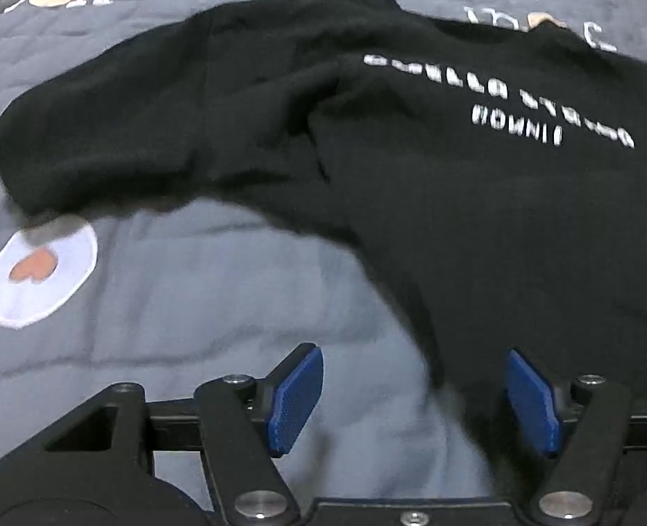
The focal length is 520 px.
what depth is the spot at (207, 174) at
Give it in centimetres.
26.8cm

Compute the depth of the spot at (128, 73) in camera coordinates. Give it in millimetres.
295mm

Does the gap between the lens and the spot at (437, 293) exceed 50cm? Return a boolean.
False

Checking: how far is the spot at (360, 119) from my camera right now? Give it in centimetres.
31.1cm

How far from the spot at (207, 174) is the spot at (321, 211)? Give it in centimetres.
6.4cm

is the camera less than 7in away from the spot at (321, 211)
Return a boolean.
False

